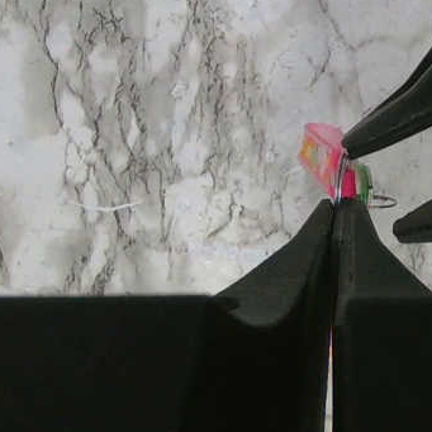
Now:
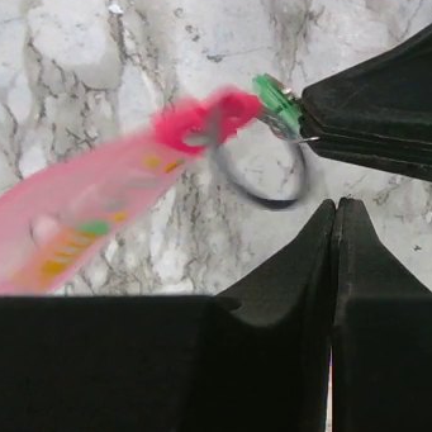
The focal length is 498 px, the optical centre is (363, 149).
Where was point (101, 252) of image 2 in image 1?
[123, 137]
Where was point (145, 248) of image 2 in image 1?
[166, 137]
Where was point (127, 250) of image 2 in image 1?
[148, 137]
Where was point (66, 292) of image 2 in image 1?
[89, 173]
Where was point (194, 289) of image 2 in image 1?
[214, 185]
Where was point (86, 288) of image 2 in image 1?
[108, 172]
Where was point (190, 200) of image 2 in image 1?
[214, 92]
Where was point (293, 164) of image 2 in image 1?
[324, 62]
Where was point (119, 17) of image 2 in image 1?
out of view
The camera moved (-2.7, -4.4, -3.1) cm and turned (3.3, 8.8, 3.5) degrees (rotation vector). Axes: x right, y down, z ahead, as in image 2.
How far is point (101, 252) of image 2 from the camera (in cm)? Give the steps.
In image 1: (123, 137)
Lens distortion: small
Without the rotation = (123, 137) rotated by (-3.3, -8.8, -3.5) degrees = (21, 185)
Shift in x = 21 - 101 = -80 px
Pixels from centre = 21 - 363 = -342 px
Depth = (focal length × move right - pixels from centre × move ahead) / shift = (498 × (-2.7) - (-342) × (-3.1)) / (-80) = (-1344.6 - 1060.2) / (-80) = -2404.8 / (-80) = 30.1 cm
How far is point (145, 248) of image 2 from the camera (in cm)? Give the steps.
In image 1: (166, 137)
Lens distortion: small
Without the rotation = (166, 137) rotated by (-3.3, -8.8, -3.5) degrees = (71, 181)
Shift in x = 71 - 145 = -74 px
Pixels from centre = 71 - 363 = -292 px
Depth = (focal length × move right - pixels from centre × move ahead) / shift = (498 × (-2.7) - (-292) × (-3.1)) / (-74) = (-1344.6 - 905.2) / (-74) = -2249.8 / (-74) = 30.4 cm
